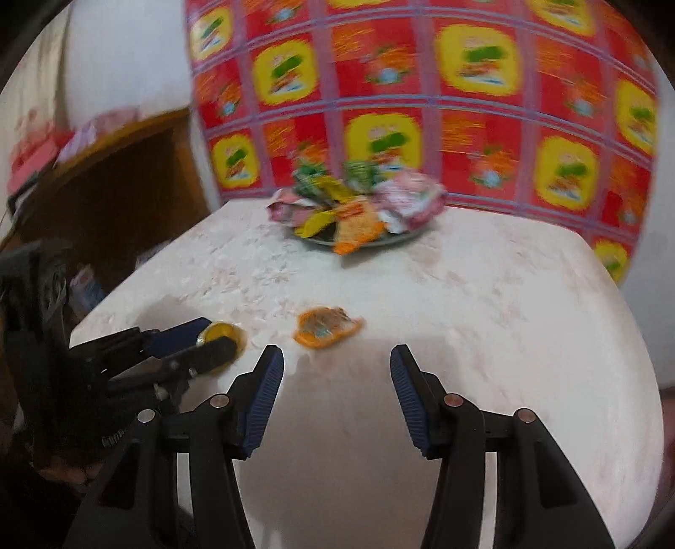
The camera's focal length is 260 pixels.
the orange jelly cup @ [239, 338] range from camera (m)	0.18
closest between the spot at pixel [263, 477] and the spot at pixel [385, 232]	spot at pixel [263, 477]
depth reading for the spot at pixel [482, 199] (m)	0.34
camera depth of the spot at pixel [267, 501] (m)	0.09
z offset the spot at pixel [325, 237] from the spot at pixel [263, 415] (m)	0.18
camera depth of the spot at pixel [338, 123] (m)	0.35
